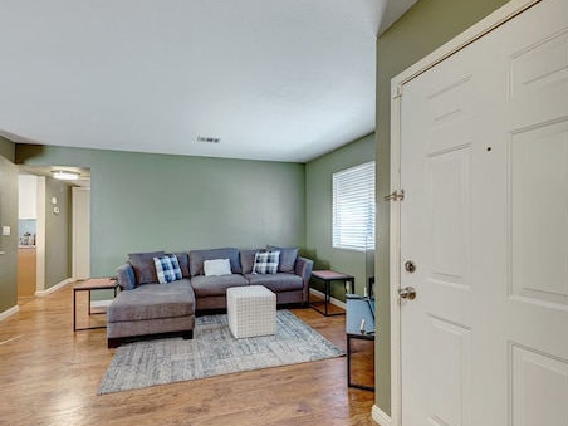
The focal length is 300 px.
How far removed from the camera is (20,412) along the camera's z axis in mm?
1754

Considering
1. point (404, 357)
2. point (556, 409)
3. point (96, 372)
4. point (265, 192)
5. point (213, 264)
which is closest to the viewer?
point (556, 409)

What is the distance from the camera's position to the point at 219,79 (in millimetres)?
2522

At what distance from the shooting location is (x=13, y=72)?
219 cm

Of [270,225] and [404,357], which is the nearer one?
[404,357]

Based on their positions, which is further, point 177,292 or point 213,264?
point 213,264

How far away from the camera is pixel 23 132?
11.6ft

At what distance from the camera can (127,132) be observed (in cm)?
371

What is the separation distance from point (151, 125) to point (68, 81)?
112cm

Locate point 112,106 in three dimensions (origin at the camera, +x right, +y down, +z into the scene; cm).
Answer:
(-177, -108, 291)

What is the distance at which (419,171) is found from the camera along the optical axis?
5.63ft

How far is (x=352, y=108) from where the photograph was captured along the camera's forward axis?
329 cm

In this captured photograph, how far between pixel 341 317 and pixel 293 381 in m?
1.98

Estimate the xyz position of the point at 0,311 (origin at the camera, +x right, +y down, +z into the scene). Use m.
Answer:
(-3.82, 1.32, 3.49)

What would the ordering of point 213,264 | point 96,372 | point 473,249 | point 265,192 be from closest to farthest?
point 473,249, point 96,372, point 213,264, point 265,192

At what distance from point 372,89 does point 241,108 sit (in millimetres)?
1267

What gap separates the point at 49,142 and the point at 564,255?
5381 mm

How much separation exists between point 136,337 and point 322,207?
11.6 feet

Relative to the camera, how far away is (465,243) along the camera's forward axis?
1.46m

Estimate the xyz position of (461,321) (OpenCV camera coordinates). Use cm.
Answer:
(81, 51, 145)

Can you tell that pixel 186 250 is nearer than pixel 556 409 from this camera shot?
No

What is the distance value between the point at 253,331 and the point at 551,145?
2936 mm

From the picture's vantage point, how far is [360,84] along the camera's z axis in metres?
2.76
